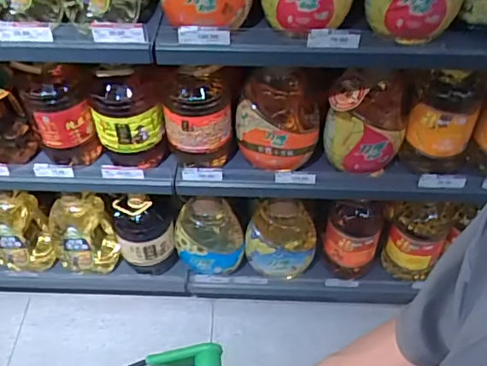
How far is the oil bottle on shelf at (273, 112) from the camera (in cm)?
132.0
